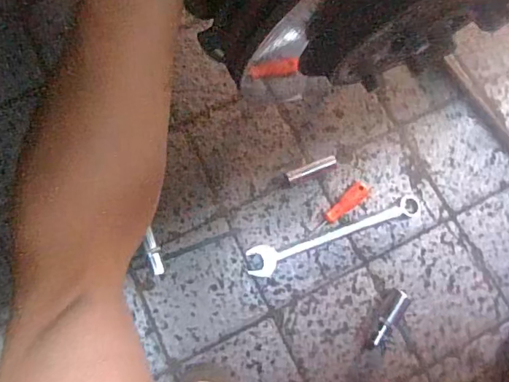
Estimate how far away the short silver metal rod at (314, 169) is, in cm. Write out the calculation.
Edge pixels: (286, 179), (336, 158)
Real size across the view: about 8.3 cm
Apparent size = sqrt((336 - 286)^2 + (179 - 158)^2) = 54 px
Focal length: about 460 px
Distance from the camera = focal length * real size / apparent size = 460 * 8.3 / 54 = 70.7 cm
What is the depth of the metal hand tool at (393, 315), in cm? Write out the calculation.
Edge pixels: (405, 291), (371, 348)
Real size across the view: about 9.0 cm
Apparent size = sqrt((405 - 371)^2 + (348 - 291)^2) = 66 px
Distance from the camera = focal length * real size / apparent size = 460 * 9.0 / 66 = 62.7 cm
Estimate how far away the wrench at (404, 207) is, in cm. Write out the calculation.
Edge pixels: (247, 267), (419, 208)
Real size across the view: about 26.6 cm
Apparent size = sqrt((419 - 247)^2 + (267 - 208)^2) = 182 px
Distance from the camera = focal length * real size / apparent size = 460 * 26.6 / 182 = 67.2 cm
